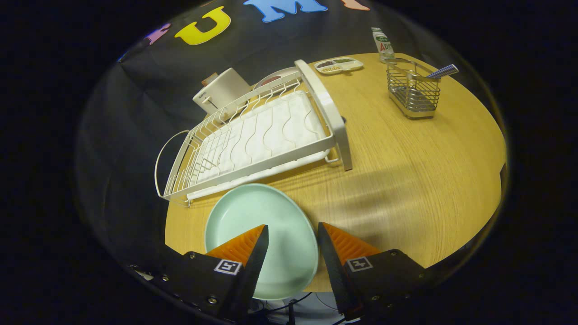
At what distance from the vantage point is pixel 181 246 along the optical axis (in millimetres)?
241

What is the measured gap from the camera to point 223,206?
0.218m

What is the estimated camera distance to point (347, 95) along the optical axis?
0.898ft

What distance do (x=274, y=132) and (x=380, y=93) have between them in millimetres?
254

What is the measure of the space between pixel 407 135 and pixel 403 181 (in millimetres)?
90

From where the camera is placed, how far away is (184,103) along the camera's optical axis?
641mm

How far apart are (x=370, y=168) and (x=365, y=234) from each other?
0.097 metres

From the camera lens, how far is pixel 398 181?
151mm

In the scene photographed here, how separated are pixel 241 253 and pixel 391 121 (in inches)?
11.16

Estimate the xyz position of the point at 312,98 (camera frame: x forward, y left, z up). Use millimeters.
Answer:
(296, -42, 181)

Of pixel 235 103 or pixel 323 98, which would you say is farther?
pixel 235 103

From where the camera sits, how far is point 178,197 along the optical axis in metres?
0.321

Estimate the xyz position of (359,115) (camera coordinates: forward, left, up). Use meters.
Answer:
(0.231, -0.119, 0.109)

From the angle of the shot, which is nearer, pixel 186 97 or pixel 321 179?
pixel 321 179

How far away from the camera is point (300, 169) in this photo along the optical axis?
221 millimetres

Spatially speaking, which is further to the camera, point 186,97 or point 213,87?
point 186,97

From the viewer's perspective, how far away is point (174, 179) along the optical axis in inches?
10.94
